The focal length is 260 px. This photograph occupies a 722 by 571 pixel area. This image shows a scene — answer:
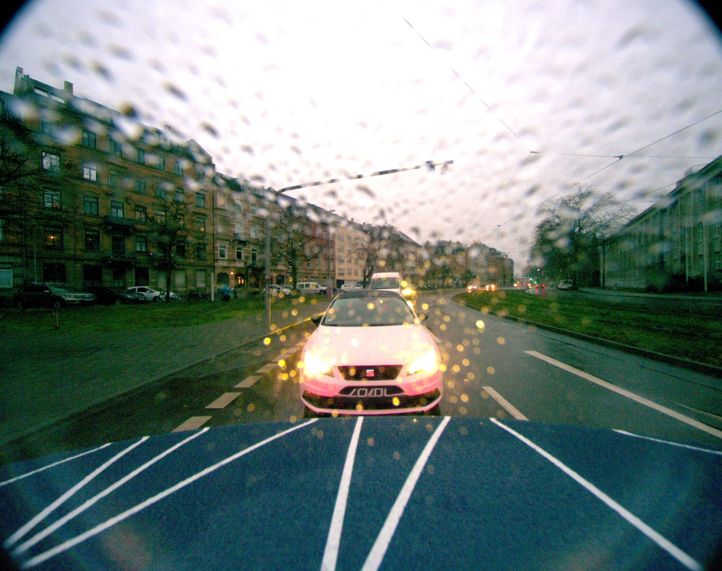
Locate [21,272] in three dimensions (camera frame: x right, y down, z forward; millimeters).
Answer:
(-29785, -1123, 22610)

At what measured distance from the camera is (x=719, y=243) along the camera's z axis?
24.5 metres

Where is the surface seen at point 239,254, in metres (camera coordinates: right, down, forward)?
(-21.37, -5.38, 45.29)

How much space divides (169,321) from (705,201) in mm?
46910

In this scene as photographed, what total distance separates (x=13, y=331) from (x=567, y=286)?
63381 mm

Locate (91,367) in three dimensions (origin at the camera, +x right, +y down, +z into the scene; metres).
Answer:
(-5.49, 1.68, 5.25)

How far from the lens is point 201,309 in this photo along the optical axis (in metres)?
16.9

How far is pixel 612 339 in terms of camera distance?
21.6ft

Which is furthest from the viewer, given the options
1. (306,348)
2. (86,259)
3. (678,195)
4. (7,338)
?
(678,195)

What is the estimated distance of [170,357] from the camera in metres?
6.13

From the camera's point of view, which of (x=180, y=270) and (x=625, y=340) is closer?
(x=625, y=340)

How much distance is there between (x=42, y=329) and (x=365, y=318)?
12.0 m

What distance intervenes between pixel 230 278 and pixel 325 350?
39.8m

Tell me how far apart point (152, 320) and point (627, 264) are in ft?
248

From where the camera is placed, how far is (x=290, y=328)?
10663 mm

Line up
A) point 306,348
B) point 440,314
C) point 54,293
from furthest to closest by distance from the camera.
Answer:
1. point 54,293
2. point 440,314
3. point 306,348

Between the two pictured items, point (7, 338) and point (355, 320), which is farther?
point (7, 338)

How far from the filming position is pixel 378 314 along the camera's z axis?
4.80 meters

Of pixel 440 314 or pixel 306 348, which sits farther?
pixel 440 314

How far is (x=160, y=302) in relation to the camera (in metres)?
18.8

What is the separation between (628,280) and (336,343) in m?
70.3

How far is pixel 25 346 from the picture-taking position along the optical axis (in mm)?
6763

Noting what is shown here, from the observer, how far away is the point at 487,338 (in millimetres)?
7549
